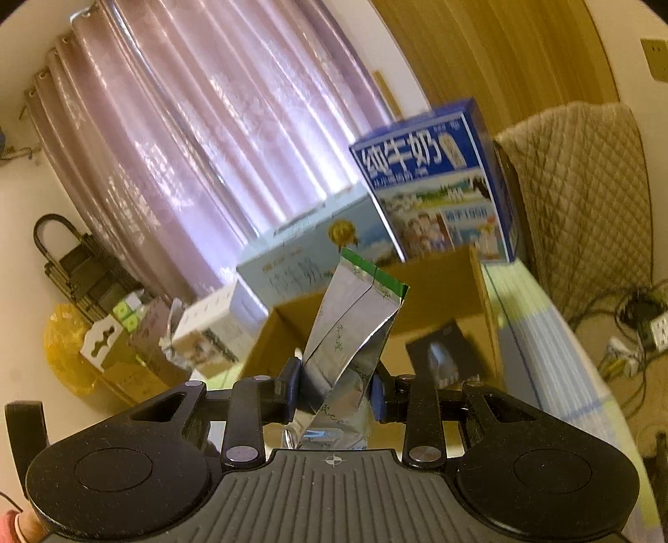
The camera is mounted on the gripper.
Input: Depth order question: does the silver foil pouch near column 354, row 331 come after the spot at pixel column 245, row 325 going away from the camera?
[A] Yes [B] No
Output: B
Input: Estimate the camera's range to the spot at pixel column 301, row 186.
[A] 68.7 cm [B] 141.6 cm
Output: B
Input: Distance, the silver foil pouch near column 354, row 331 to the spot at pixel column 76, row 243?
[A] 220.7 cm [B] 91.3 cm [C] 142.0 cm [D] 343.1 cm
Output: A
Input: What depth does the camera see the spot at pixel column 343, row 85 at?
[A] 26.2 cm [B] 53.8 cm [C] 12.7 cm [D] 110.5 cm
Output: D
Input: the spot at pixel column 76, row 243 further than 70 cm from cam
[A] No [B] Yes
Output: B
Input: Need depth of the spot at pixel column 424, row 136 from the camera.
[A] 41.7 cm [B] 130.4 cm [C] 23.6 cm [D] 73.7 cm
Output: A
